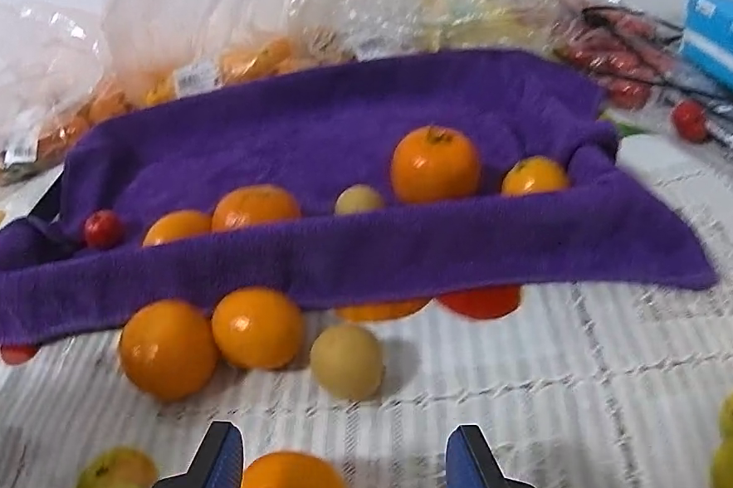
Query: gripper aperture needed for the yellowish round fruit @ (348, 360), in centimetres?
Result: 2.7 centimetres wide.
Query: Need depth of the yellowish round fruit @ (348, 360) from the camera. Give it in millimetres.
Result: Its depth is about 174 millimetres.
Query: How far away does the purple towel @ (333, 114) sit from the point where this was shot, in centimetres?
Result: I'd say 35.5 centimetres.
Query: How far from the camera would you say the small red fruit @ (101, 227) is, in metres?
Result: Somewhere near 0.278 metres.
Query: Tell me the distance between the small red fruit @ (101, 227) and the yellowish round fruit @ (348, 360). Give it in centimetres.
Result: roughly 19.0 centimetres
